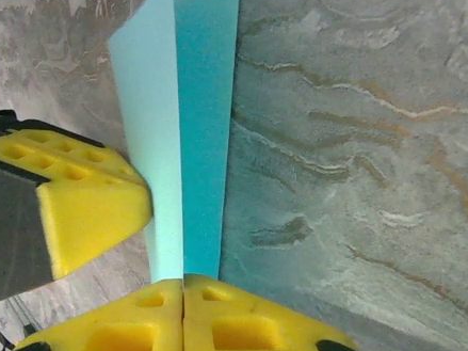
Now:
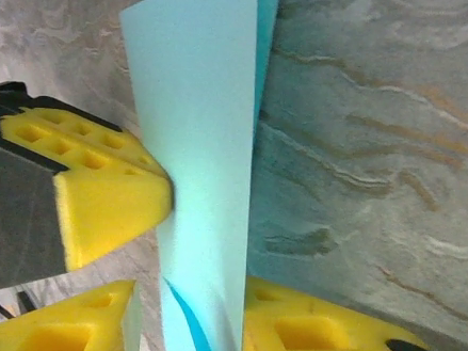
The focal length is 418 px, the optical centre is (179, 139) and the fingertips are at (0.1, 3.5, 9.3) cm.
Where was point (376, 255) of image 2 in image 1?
[344, 234]
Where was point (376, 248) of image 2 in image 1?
[343, 227]
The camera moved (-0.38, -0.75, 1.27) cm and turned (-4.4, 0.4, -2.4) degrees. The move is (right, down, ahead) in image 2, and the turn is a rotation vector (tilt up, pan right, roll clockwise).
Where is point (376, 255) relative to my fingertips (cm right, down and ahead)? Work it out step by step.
In image 1: (344, 234)
Lens distortion: small
With the camera's turn undone = (344, 234) rotated by (4.4, -0.4, 2.4) degrees = (335, 207)
Shift in y = 207 - 255 = -48 px
Pixels from centre = 207 - 139 = 68 px
Depth = (focal length * move down - pixels from centre * move ahead) / shift = (418 * (-0.75) - 68 * 1.27) / (-48) = (-313.5 - 86.36) / (-48) = -399.86 / (-48) = 8.3 cm
Right of the camera = (x - centre x) * depth / focal length = (376 - 179) * 8.3 / 418 = 3.9 cm
Down from the camera = (y - centre y) * depth / focal length = (255 - 139) * 8.3 / 418 = 2.3 cm
Offset = (right, down, depth) - fingertips = (3.9, 2.3, 8.3) - (0.1, 3.5, 9.3) = (3.8, -1.2, -1.0) cm
Between the fingers? maybe
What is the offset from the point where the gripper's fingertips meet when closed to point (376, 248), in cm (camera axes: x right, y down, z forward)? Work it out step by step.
In image 1: (343, 227)
Lens distortion: small
With the camera's turn undone = (343, 227) rotated by (4.4, -0.4, 2.4) degrees = (334, 200)
Shift in y = 200 - 248 = -48 px
Pixels from centre = 200 - 139 = 61 px
Depth = (focal length * move down - pixels from centre * move ahead) / shift = (418 * (-0.75) - 61 * 1.27) / (-48) = (-313.5 - 77.47) / (-48) = -390.97 / (-48) = 8.1 cm
Right of the camera = (x - centre x) * depth / focal length = (376 - 179) * 8.1 / 418 = 3.8 cm
Down from the camera = (y - centre y) * depth / focal length = (248 - 139) * 8.1 / 418 = 2.1 cm
Offset = (right, down, depth) - fingertips = (3.8, 2.1, 8.1) - (0.1, 3.5, 9.3) = (3.7, -1.4, -1.2) cm
Between the fingers? maybe
